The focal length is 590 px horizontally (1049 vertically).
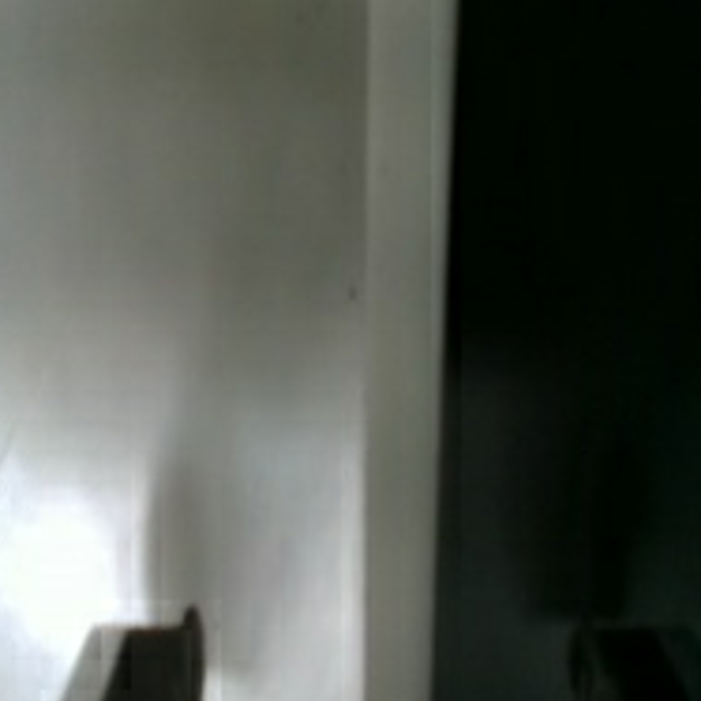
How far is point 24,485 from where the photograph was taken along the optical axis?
9.8 cm

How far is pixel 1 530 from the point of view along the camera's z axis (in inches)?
3.94

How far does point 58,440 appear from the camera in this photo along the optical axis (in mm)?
96

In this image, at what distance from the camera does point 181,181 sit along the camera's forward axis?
8.7 centimetres

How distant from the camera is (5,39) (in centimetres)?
8.4

